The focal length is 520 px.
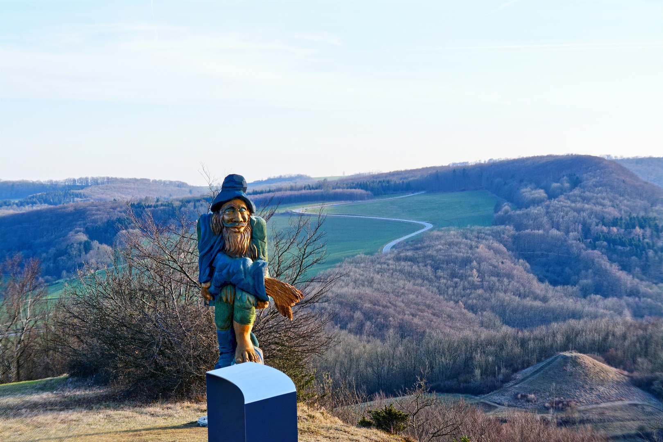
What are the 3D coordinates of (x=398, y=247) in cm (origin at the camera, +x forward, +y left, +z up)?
(7575, -975, -393)

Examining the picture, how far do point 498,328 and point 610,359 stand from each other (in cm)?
1244

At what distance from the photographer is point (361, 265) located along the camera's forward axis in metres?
66.1

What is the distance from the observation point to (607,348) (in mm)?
44469

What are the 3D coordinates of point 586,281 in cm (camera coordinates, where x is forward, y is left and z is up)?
(7031, -3467, -827)

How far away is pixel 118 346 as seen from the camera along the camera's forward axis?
15.8m

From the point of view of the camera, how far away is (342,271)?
2341 inches

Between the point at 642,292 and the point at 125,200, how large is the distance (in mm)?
69700

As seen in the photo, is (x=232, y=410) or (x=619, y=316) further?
(x=619, y=316)

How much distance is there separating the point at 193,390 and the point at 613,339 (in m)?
42.2

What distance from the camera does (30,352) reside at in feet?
105

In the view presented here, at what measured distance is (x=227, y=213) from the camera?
699 cm

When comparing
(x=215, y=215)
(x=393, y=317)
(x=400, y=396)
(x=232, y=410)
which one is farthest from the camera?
(x=393, y=317)

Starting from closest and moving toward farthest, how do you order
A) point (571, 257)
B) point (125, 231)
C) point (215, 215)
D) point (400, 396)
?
1. point (215, 215)
2. point (125, 231)
3. point (400, 396)
4. point (571, 257)

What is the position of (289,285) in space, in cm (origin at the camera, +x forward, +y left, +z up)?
(716, 58, -90)

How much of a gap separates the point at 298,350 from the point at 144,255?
569cm

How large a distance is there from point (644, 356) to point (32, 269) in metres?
47.9

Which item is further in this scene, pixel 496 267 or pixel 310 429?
pixel 496 267

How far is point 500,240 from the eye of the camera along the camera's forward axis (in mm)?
79938

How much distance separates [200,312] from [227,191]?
860 centimetres

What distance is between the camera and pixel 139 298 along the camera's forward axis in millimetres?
16047

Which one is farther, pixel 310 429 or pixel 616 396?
pixel 616 396

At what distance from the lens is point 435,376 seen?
39344 millimetres
